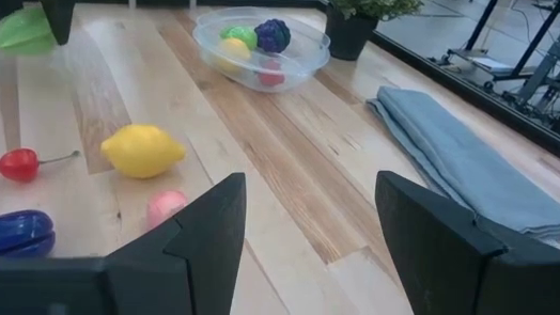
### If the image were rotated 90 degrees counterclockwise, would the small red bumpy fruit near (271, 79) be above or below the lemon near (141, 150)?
above

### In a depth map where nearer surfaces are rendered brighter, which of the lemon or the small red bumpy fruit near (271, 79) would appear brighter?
the lemon

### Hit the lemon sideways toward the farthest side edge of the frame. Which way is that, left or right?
right

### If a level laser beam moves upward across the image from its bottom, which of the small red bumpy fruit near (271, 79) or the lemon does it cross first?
the lemon

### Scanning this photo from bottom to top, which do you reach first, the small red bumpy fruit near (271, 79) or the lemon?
the lemon

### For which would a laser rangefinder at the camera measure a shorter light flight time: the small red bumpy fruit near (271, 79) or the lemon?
the lemon

